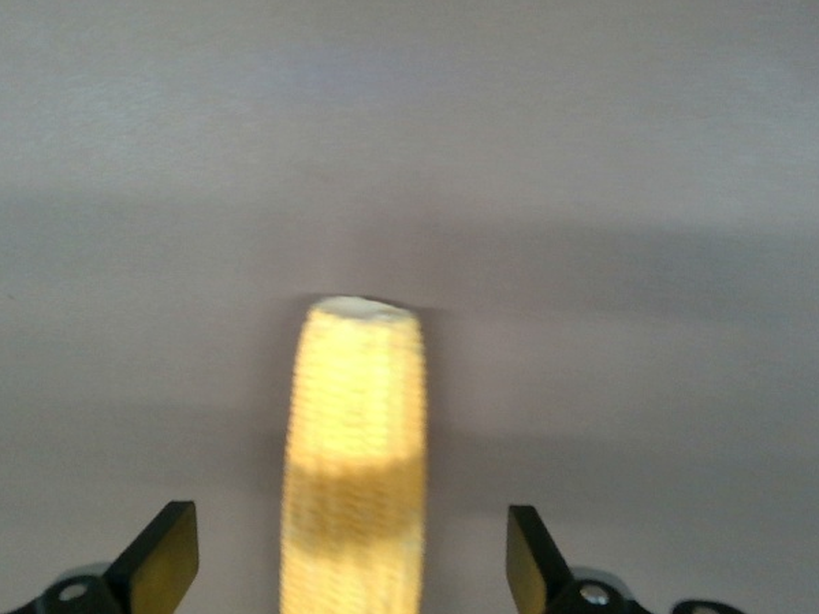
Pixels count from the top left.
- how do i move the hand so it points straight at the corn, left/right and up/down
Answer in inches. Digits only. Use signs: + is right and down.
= [0.0, -0.3]
